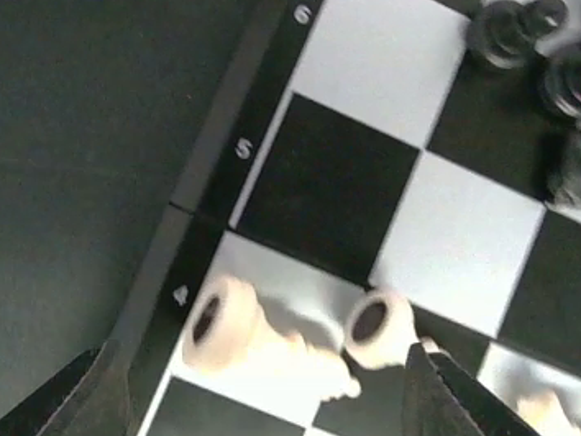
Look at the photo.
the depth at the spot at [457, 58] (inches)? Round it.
6 in

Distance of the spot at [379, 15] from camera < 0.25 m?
yep

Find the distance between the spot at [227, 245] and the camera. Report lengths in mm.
135 mm

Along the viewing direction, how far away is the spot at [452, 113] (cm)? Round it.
14 cm

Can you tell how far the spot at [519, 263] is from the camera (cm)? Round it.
15 cm

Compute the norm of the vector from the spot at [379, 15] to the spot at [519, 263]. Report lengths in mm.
63 mm

